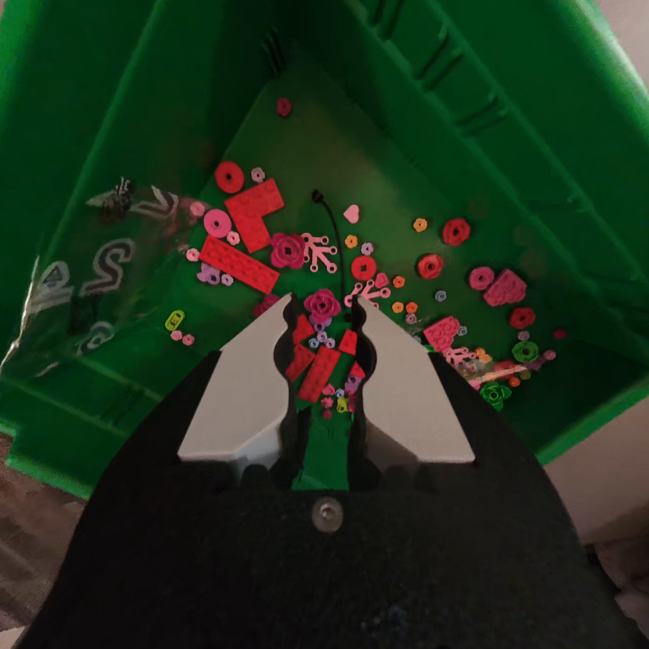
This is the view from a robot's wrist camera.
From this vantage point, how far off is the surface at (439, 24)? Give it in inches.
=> Depth: 3.1 inches.
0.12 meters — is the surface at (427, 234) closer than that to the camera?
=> Nope
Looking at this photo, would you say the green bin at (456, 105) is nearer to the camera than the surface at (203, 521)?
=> Nope
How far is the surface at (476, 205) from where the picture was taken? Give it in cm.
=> I'd say 14.7 centimeters.
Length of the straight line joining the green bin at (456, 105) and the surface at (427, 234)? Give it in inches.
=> ~3.0 inches
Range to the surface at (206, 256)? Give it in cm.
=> 17.0 centimeters.
